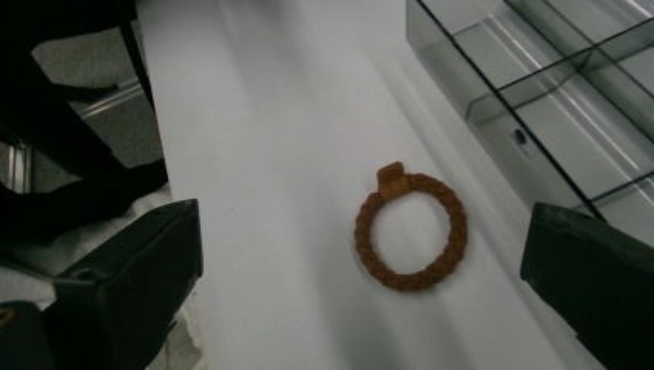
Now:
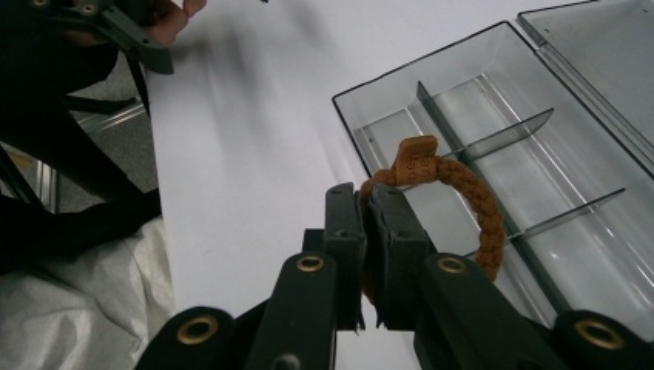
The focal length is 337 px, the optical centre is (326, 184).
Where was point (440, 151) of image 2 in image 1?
[542, 65]
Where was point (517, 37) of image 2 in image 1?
out of view
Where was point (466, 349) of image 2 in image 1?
on the gripper
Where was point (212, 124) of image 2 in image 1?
[226, 55]
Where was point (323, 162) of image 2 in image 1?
[381, 89]
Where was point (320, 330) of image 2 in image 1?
on the gripper
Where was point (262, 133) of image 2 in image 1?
[295, 60]
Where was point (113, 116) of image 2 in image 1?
[92, 106]
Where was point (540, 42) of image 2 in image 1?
out of view
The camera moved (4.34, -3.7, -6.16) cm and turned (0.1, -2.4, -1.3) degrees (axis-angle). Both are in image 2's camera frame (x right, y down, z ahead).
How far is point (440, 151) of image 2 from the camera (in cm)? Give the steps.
Match in image 1: (542, 65)
Lens distortion: small
Without the rotation = (542, 65) rotated by (-0.1, 2.4, 1.3) degrees = (565, 67)
Disparity in x = 565 - 440 = 125 px
Pixels from centre = 565 - 326 = 239 px
Depth = (focal length · move right - pixels from centre · move ahead) / disparity = (337 · 4.34 - 239 · (-6.16)) / 125 = (1462.58 - (-1472.24)) / 125 = 2934.82 / 125 = 23.5 cm
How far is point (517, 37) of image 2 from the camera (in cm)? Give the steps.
Match in image 1: out of view, so can't triangulate
Depth ≈ 21.1 cm
